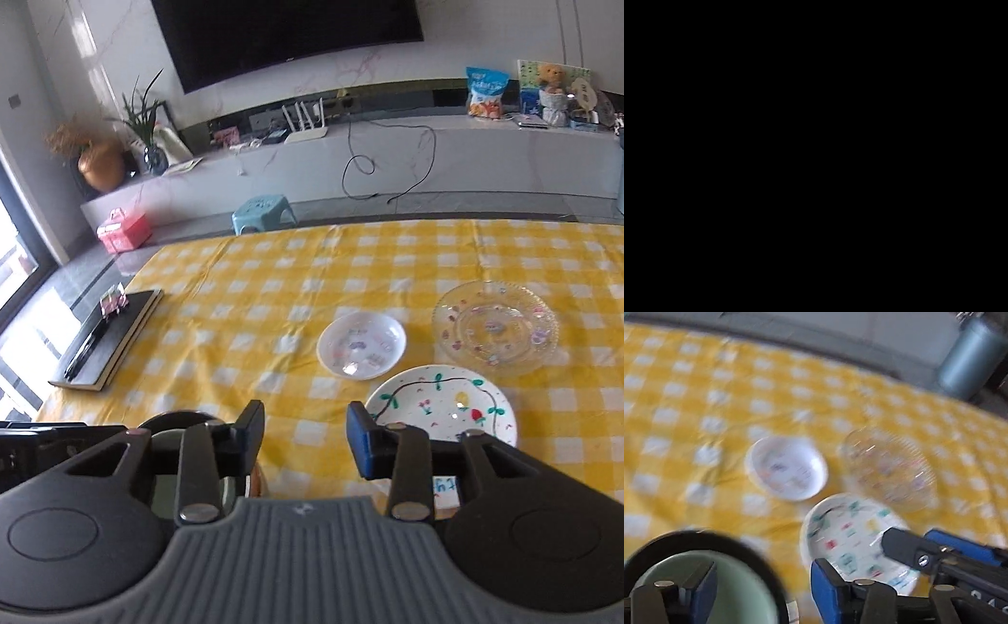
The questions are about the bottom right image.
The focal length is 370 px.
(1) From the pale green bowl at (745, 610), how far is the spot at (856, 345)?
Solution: About 63 inches, straight-line.
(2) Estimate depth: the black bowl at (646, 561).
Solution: The camera is 9 inches from the black bowl at (646, 561).
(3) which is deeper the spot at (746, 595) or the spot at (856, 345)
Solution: Looks like the spot at (856, 345).
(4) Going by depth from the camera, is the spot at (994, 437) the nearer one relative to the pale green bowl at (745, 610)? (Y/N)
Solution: N
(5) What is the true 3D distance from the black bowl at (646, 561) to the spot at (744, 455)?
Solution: The distance is about 9 inches.
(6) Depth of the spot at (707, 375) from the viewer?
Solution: Close to 20 inches.
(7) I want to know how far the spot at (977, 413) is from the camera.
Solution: I'd say 30 inches.
